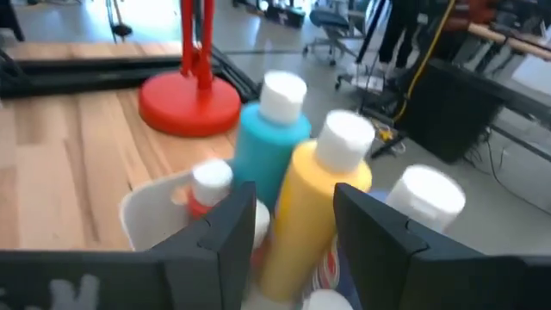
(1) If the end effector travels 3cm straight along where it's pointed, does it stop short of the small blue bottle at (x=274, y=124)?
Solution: Yes.
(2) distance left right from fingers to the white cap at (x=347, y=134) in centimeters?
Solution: Right by 3cm.
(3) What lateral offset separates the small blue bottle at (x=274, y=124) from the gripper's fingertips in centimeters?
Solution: Left by 1cm.
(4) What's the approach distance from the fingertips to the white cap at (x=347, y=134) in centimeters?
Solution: 4cm.
